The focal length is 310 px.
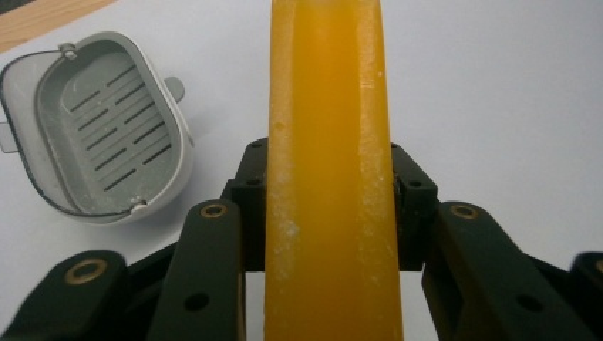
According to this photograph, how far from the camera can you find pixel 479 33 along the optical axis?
282 mm

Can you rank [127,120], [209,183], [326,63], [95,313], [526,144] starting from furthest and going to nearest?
[526,144], [209,183], [127,120], [326,63], [95,313]

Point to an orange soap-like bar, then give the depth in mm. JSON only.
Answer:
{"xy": [327, 128], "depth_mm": 81}

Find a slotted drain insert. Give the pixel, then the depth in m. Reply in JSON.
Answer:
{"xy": [100, 152], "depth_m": 0.203}

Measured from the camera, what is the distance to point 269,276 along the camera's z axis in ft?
0.241

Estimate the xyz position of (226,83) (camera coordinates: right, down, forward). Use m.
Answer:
(-0.062, -0.072, 0.253)

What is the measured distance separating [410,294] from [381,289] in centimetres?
16.3

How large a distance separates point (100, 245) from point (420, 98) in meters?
0.268

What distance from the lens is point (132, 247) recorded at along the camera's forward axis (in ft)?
0.697

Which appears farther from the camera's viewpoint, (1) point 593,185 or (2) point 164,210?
(1) point 593,185

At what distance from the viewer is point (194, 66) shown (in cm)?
25.6

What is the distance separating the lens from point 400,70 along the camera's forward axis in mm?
266

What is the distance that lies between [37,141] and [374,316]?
21.8cm

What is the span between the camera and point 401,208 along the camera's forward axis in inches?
3.22

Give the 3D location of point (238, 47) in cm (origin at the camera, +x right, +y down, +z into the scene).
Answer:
(-5.4, -10.6, 26.4)

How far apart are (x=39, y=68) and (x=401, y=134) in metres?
0.258

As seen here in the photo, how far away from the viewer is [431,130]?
0.252 m

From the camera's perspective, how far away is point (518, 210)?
0.235 metres

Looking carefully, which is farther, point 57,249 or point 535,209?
point 535,209
